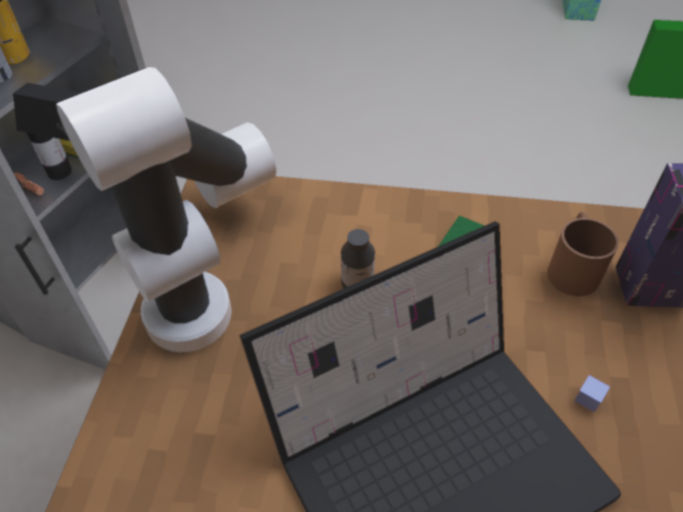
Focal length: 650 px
Estimate how far from the lens the mug near column 577, row 267 is. Report lengths in millimetres.
Answer: Around 887 mm.
Give me the depth of the laptop near column 420, row 421. Report lengths in millimetres.
Answer: The laptop near column 420, row 421 sits about 796 mm away.
what is distance of the bottle near column 357, row 258 to the camera
Report lengths in millimetres.
Answer: That's 880 mm.
Checking: how far is the box near column 676, row 237 from my camera right now (millimetres)?
Answer: About 808 mm from the camera.
From this vantage point, how far off is point column 156, row 292 (millimetres)?
Answer: Approximately 772 mm.
Would you say point column 503, row 472 sits under 400 mm away from the camera?
Answer: no
I'd like the distance from the camera to point column 452, row 254. Report lengths in millimetres.
Answer: 739 mm, roughly.
